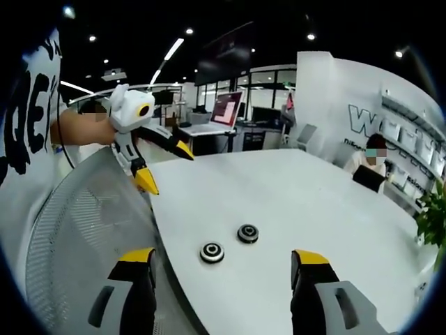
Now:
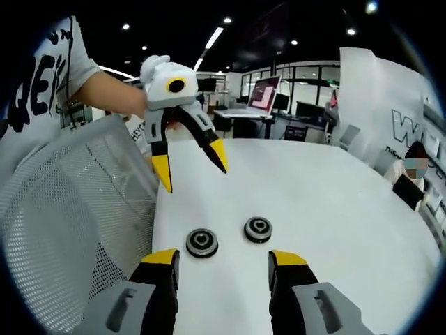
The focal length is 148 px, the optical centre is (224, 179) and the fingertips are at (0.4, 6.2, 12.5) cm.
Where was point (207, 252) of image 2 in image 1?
[218, 258]
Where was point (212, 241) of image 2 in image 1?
[220, 249]
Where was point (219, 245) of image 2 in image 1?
[225, 251]
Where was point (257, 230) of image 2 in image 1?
[248, 234]
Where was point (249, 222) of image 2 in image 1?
[240, 229]
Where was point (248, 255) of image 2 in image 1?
[246, 253]
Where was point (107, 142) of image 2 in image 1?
[105, 176]
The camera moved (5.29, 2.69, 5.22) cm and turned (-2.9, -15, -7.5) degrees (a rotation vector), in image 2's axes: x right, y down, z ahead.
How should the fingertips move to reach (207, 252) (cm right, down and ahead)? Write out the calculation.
Same point in image 1: (218, 258)
Lens distortion: small
Without the rotation = (218, 258) rotated by (2.9, 15, 7.5) degrees = (247, 251)
Parallax in x = 247 - 207 = 40 px
Pixels from centre = 247 - 224 = 23 px
Depth = (focal length * move right - pixels from centre * move ahead) / parallax = (148 * 5.29 - 23 * 5.22) / 40 = (782.92 - 120.06) / 40 = 662.86 / 40 = 16.6 cm
Right of the camera ~ -2.0 cm
Down from the camera ~ 9.0 cm
Offset = (right, down, depth) - fingertips = (-2.0, 9.0, 16.6) - (0.4, 6.2, 12.5) = (-2.4, 2.8, 4.1) cm
If I closed now, would that point be between the fingertips? no
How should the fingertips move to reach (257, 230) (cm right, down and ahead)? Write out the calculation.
Same point in image 1: (248, 234)
Lens distortion: small
Without the rotation = (248, 234) rotated by (2.9, 15, 7.5) degrees = (282, 235)
Parallax in x = 282 - 257 = 25 px
Pixels from centre = 282 - 224 = 58 px
Depth = (focal length * move right - pixels from centre * move ahead) / parallax = (148 * 5.29 - 58 * 5.22) / 25 = (782.92 - 302.76) / 25 = 480.16 / 25 = 19.2 cm
Right of the camera ~ 4.6 cm
Down from the camera ~ 7.0 cm
Offset = (right, down, depth) - fingertips = (4.6, 7.0, 19.2) - (0.4, 6.2, 12.5) = (4.2, 0.8, 6.7) cm
If I closed now, would that point be between the fingertips? no
